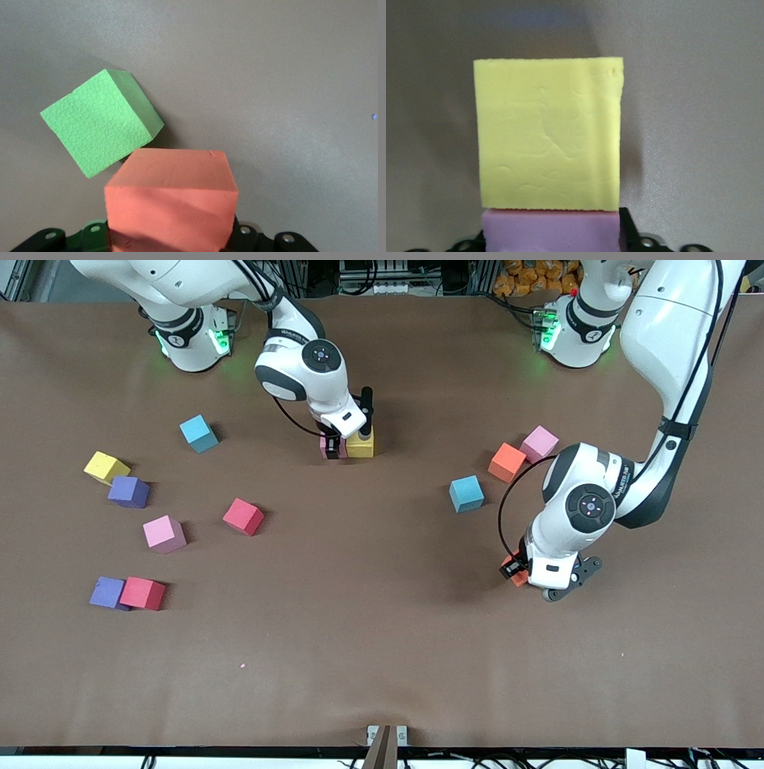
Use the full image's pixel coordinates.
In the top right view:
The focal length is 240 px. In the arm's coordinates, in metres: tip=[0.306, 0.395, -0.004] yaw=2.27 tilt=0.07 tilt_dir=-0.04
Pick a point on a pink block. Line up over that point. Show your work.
Pink block: pixel (549, 242)
Spot straight below the gripper: (563, 211)
Error right in the picture ≈ 0.000 m
Error up in the picture ≈ 0.017 m, after correcting for the viewing angle (in raw pixels, the point is below the landing spot)
Picture right, in the arm's axes = (cos(yaw), sin(yaw)) = (cos(2.27), sin(2.27)) = (-0.644, 0.765)
Picture up, in the arm's axes = (-sin(yaw), cos(yaw)) = (-0.765, -0.644)
Move = error right · picture right + error up · picture up = 0.000 · (-0.644, 0.765) + 0.017 · (-0.765, -0.644) = (-0.013, -0.011) m
Goal = tip + move = (0.306, 0.395) + (-0.013, -0.011) = (0.293, 0.384) m
Length of the move = √((-0.013)² + (-0.011)²) = 0.017 m
Lined up already (within 0.02 m)? 0.017 < 0.02, so yes
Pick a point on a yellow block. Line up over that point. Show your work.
Yellow block: pixel (548, 134)
Spot straight below the gripper: (563, 211)
Error right in the picture ≈ 0.000 m
Error up in the picture ≈ 0.067 m
Picture right, in the arm's axes = (cos(yaw), sin(yaw)) = (cos(2.27), sin(2.27)) = (-0.644, 0.765)
Picture up, in the arm's axes = (-sin(yaw), cos(yaw)) = (-0.765, -0.644)
Move = error right · picture right + error up · picture up = 0.000 · (-0.644, 0.765) + 0.067 · (-0.765, -0.644) = (-0.051, -0.043) m
Goal = tip + move = (0.306, 0.395) + (-0.051, -0.043) = (0.255, 0.352) m
Length of the move = √((-0.051)² + (-0.043)²) = 0.067 m
Lined up already (within 0.02 m)? 0.067 ≥ 0.02, so no
